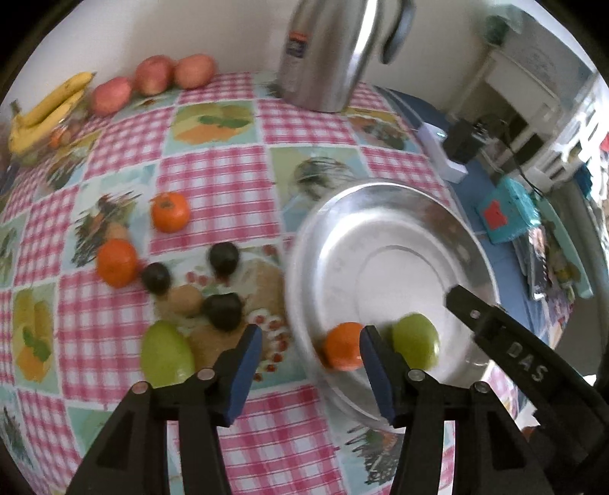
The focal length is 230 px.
Behind the point at [210, 306], at a greater camera distance, sits the point at [338, 79], by 9.5 centimetres.
The range from the camera to the point at [381, 243] is 22.3 centimetres.
The point at [469, 246] is at a depth of 22.3 centimetres.
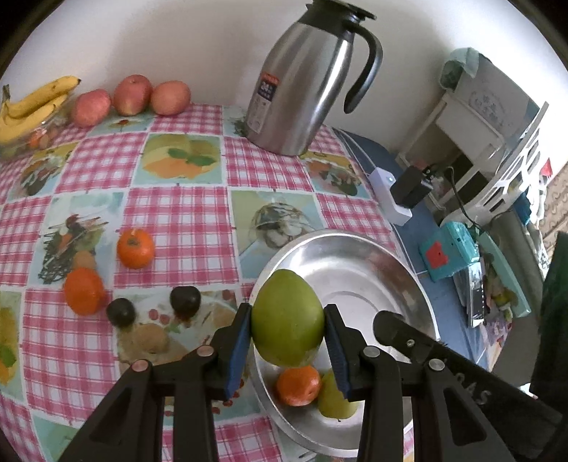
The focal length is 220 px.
Behind the point at [152, 149], at a greater camera distance, sits the point at [464, 290], by 6.4 centimetres.
The range from the camera to the point at [297, 153] is 36.0 centimetres.
The point at [326, 194] is at a depth of 32.1 centimetres.
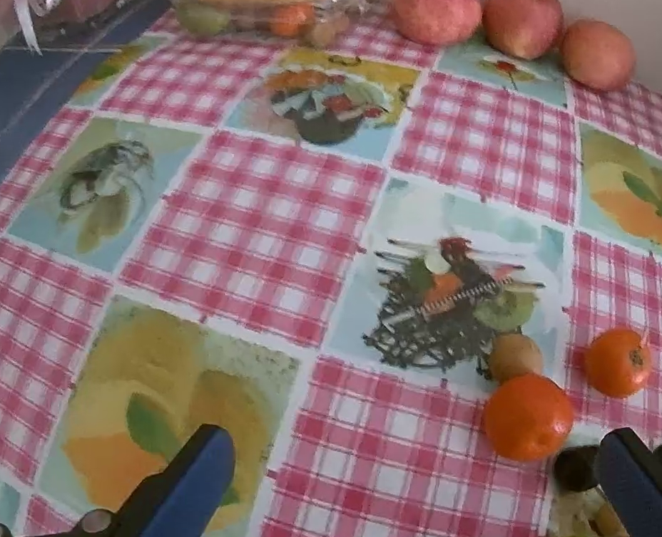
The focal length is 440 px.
Behind the point at [329, 372], at a greater camera distance, sits the point at [480, 92], by 10.5 centimetres.
The range from the camera to the point at [444, 88] is 30.8 centimetres.
The point at [188, 480] is at a depth of 8.3 centimetres.
